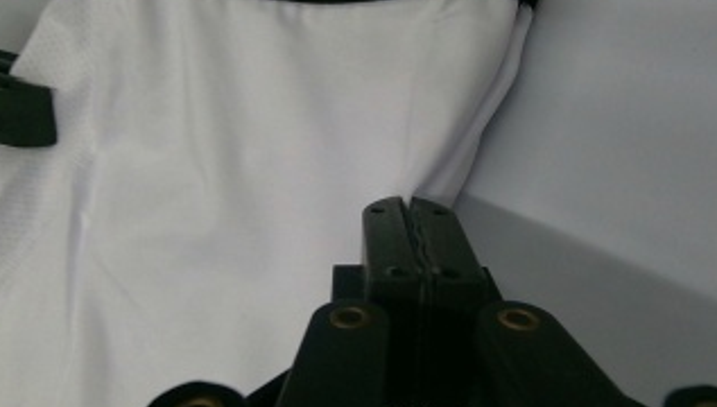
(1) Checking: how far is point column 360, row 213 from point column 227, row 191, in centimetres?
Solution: 4.2
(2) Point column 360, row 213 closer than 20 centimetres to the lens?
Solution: yes
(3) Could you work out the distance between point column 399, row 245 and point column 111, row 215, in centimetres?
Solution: 10.9
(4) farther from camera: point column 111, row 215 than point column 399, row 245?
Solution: yes
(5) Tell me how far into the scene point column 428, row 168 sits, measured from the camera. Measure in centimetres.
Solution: 9.4
